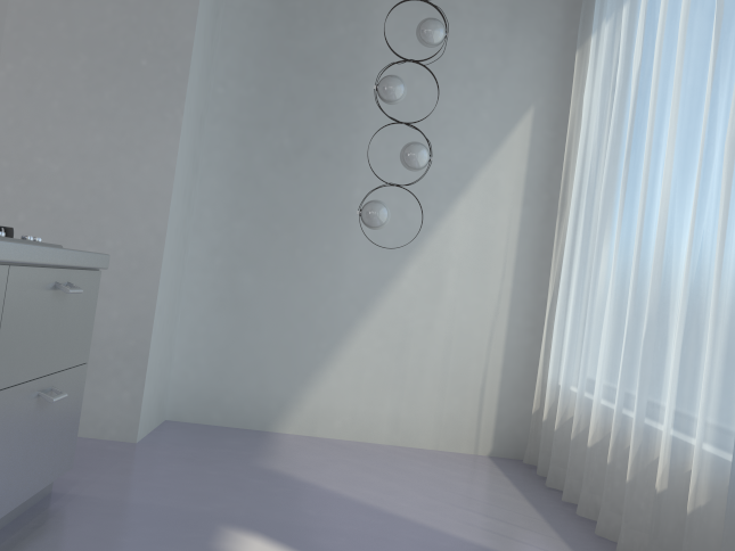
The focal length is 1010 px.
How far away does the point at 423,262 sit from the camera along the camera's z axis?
606cm

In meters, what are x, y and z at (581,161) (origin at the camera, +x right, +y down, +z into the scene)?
(1.17, -0.62, 5.42)

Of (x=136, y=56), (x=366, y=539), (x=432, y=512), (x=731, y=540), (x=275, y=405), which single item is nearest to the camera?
(x=731, y=540)

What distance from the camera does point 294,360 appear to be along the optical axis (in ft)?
19.8

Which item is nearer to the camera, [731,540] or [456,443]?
[731,540]

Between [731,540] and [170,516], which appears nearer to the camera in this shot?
[731,540]

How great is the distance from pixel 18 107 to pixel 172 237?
3.22 feet

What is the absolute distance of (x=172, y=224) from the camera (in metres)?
5.30

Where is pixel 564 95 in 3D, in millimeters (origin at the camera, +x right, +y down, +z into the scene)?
(1208, -1108, 6096)

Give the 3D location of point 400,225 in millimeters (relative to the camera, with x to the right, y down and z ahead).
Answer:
(199, -298, 6055)

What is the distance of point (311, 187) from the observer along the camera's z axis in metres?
6.04

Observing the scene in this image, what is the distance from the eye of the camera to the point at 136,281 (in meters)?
5.15

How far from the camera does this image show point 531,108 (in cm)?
609

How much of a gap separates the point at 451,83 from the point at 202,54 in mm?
1517

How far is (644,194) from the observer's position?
4160 mm

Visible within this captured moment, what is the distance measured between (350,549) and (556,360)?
2212 millimetres

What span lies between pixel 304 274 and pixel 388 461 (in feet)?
4.12

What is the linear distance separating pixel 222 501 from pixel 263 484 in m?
0.43

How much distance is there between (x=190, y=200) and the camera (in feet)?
19.0

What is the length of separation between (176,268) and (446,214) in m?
1.61

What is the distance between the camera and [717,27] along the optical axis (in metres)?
3.49

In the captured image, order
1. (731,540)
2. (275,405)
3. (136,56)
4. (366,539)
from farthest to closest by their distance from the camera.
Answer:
(275,405) > (136,56) > (366,539) > (731,540)

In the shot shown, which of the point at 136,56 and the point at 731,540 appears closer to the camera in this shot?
the point at 731,540
